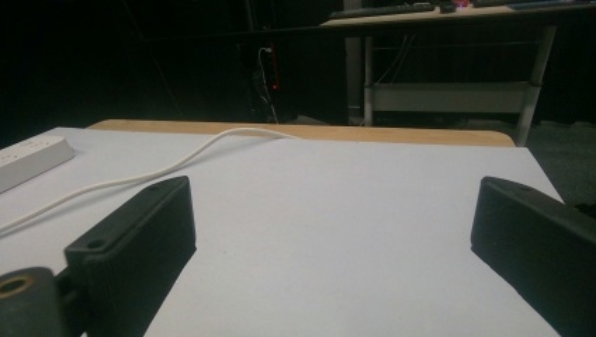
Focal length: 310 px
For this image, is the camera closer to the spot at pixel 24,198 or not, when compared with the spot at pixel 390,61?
Yes
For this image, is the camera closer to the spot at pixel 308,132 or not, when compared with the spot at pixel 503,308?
No
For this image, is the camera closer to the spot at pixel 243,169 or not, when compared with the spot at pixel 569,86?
Yes
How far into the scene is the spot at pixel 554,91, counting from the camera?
Around 1.782 m.
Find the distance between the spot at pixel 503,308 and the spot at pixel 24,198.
They're about 0.489 m apart.
